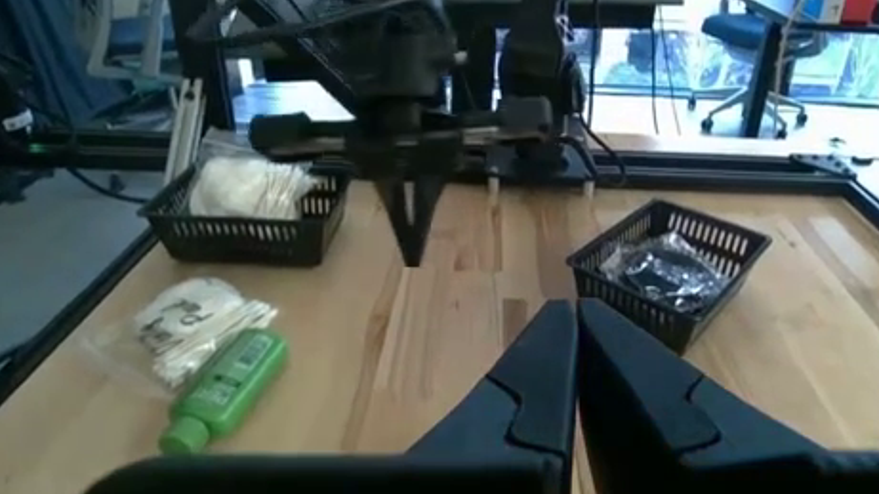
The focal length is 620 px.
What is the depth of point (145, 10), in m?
2.47
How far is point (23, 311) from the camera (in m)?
1.70
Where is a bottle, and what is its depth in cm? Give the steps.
Location: (212, 407)
Edge pixels: (197, 374), (247, 415)
Apparent span = √((247 - 197)² + (415 - 374)²) = 65 px
True span ≈ 4.1 cm
Depth = focal length · true span / apparent span = 620 · 4.1 / 65 = 39.1 cm
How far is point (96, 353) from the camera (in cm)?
42.5
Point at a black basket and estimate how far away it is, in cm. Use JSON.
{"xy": [733, 245], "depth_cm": 54.1}
